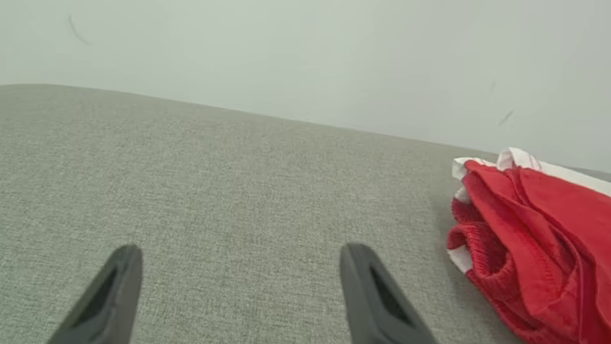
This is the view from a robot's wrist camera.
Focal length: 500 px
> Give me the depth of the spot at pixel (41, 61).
23.8 in
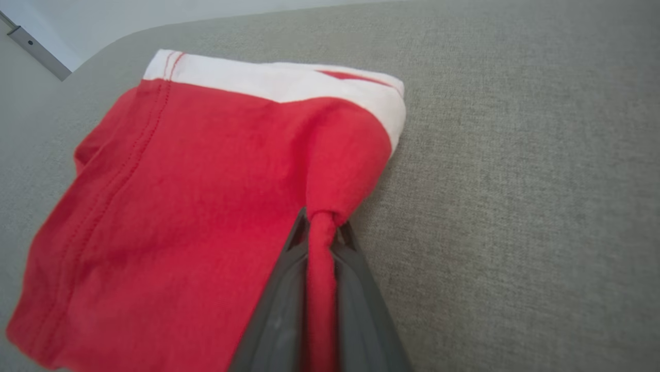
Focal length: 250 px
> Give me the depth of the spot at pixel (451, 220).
3.8 in
